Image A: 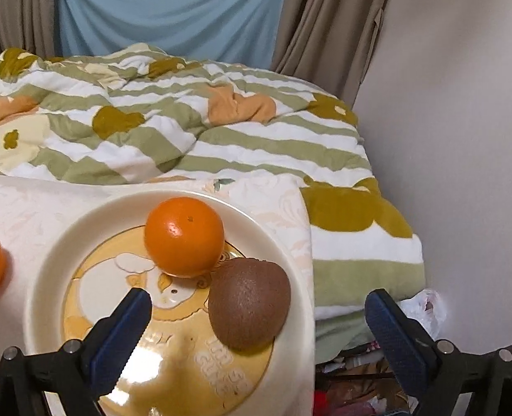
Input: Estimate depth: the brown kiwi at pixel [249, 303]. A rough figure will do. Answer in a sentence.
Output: The brown kiwi at pixel [249, 303] appears at a camera distance of 146 mm.
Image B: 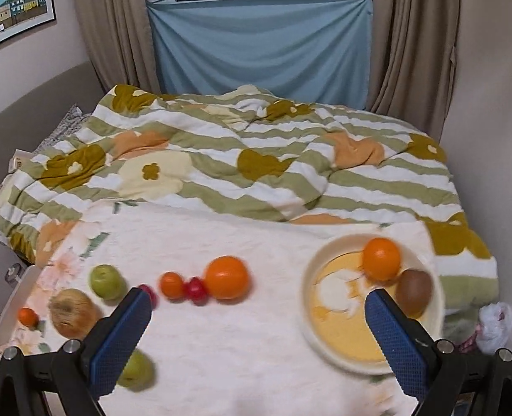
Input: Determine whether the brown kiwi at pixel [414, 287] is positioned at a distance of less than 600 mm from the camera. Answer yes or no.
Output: yes
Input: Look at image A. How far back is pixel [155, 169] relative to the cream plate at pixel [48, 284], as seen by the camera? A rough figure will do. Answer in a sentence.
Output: Relative to the camera, pixel [155, 169] is deeper than the cream plate at pixel [48, 284] by 369 mm.
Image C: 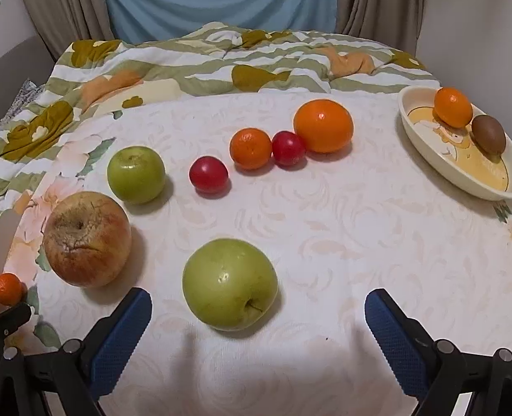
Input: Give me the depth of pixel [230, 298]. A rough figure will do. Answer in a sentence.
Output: Pixel [230, 298] lies at roughly 123 mm from the camera.
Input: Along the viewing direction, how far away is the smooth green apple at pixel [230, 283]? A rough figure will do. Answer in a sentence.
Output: Relative to the camera, the smooth green apple at pixel [230, 283] sits at a depth of 125 mm.
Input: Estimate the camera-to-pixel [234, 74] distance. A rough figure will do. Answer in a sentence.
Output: The z-distance from the camera to pixel [234, 74] is 656 mm.
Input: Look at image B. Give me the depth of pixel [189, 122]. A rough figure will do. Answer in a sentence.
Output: The range from the camera to pixel [189, 122] is 958 mm.
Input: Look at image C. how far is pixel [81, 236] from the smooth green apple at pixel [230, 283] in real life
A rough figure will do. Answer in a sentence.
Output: As the crow flies, the smooth green apple at pixel [230, 283] to pixel [81, 236] is 103 mm.
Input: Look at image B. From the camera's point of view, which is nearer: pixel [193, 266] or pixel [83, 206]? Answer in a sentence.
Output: Checking pixel [193, 266] against pixel [83, 206], the one with less depth is pixel [193, 266].
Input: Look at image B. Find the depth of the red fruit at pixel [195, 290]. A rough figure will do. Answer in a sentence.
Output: Along the camera's viewing axis, the red fruit at pixel [195, 290] is 306 mm out.
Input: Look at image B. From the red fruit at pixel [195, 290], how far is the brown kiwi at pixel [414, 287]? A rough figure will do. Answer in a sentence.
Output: The direct distance between the red fruit at pixel [195, 290] and the brown kiwi at pixel [414, 287] works out to 279 mm.
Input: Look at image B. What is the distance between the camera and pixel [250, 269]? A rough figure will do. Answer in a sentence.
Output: Pixel [250, 269] sits 350 mm from the camera.
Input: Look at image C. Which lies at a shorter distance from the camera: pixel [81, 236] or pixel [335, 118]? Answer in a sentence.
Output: Between pixel [81, 236] and pixel [335, 118], the lens is nearest to pixel [81, 236].
